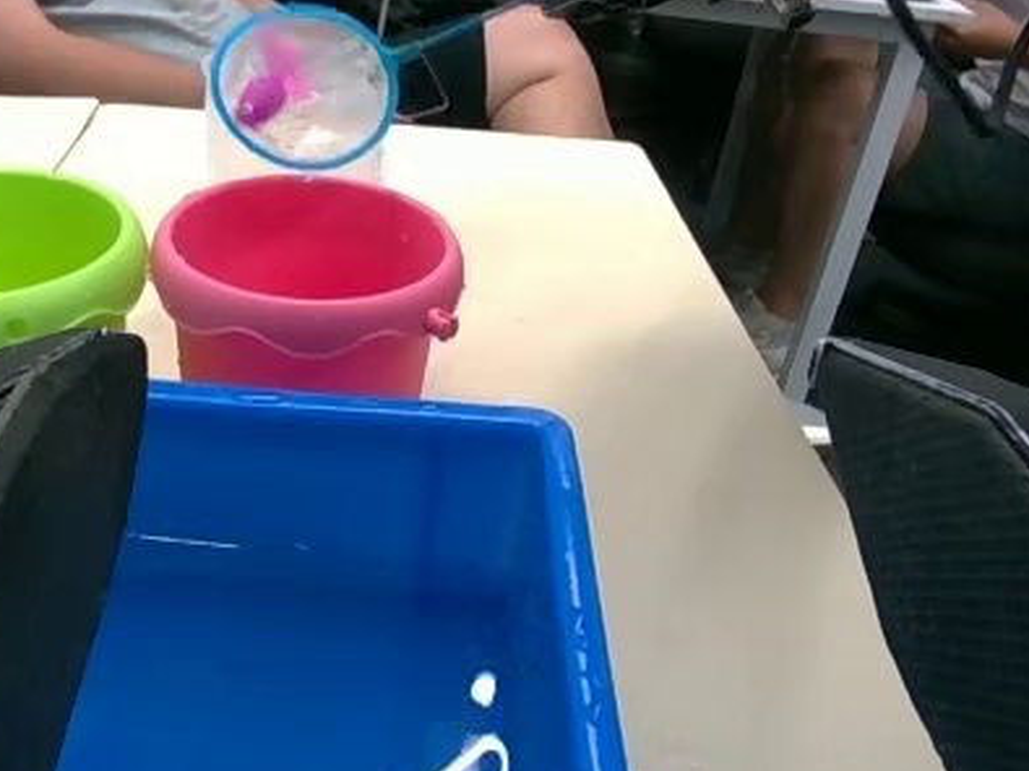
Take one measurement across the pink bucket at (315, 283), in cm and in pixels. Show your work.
Physical span ≈ 10.7 cm
Edge pixels: (151, 272), (460, 294)
Apparent span = √((460 - 151)² + (294 - 272)²) = 310 px
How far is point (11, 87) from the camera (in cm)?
87.4
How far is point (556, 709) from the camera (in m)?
0.235
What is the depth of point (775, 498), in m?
0.407
